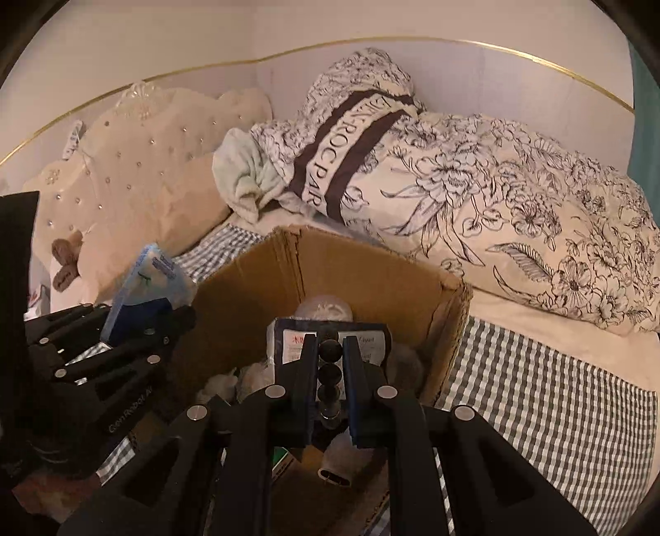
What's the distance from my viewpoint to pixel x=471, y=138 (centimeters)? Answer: Maybe 40.4cm.
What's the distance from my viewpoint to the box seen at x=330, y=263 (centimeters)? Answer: Maybe 29.9cm.
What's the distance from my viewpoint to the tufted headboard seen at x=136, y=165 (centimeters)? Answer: Maybe 85.3cm.
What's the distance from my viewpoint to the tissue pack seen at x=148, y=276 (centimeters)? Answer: Maybe 12.7cm.
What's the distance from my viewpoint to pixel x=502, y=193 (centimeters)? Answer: Maybe 34.1cm.
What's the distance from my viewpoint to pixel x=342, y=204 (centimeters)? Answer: Maybe 43.8cm.
